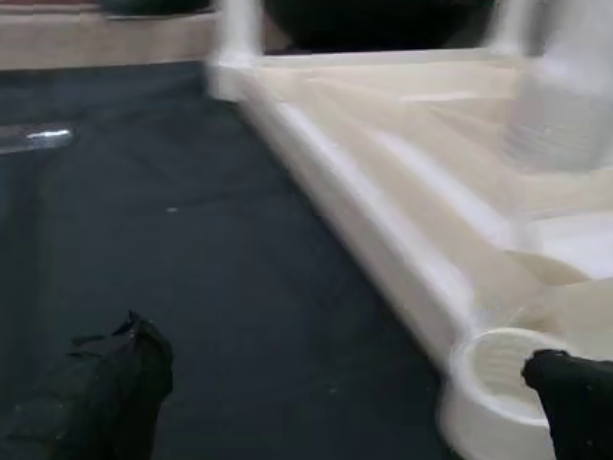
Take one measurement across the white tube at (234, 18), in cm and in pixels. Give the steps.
Actual size ≈ 4.4 cm
Opposite edges: (217, 18), (260, 20)
Size in pixels = √((260 − 217)² + (20 − 18)²) = 43 px
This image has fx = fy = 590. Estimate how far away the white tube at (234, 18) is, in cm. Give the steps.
Depth = focal length × actual size ÷ size in pixels = 590 × 4.4 ÷ 43 = 60.4 cm
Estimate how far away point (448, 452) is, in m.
0.26
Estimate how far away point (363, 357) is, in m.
0.30
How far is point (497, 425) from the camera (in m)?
0.23
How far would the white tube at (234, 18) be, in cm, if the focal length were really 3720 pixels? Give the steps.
Depth = focal length × actual size ÷ size in pixels = 3720 × 4.4 ÷ 43 = 380.7 cm
